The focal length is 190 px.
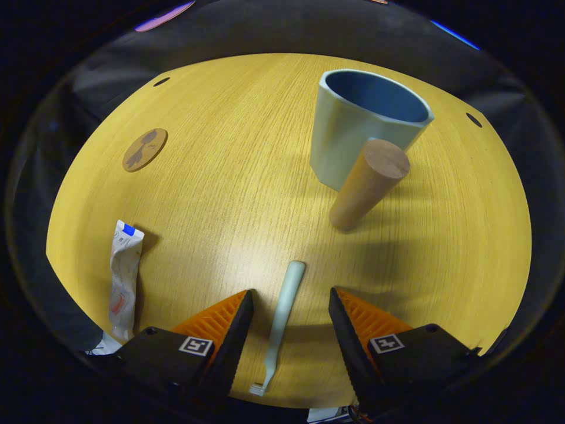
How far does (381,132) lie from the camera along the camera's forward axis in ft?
0.270

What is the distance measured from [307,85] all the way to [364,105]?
0.169 meters

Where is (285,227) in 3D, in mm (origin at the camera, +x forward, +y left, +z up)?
(161, -2, -15)

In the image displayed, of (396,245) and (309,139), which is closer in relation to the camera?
(396,245)

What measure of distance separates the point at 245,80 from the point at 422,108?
0.996 feet

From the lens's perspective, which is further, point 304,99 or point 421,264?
point 304,99

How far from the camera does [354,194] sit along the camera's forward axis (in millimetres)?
88

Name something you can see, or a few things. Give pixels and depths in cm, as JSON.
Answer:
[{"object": "desktop", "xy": [232, 176], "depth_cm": 18.2}]

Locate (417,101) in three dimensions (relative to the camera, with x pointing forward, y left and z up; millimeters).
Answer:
(83, -93, 89)

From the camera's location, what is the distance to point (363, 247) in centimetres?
15.1

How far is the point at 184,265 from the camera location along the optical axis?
0.505 ft

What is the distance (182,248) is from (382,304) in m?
0.195

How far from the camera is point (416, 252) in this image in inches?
5.69

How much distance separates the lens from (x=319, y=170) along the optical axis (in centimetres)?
16.0

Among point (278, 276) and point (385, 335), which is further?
point (278, 276)

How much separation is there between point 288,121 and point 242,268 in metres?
0.193

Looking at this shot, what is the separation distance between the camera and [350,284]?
141mm

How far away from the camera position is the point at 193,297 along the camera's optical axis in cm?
14.3
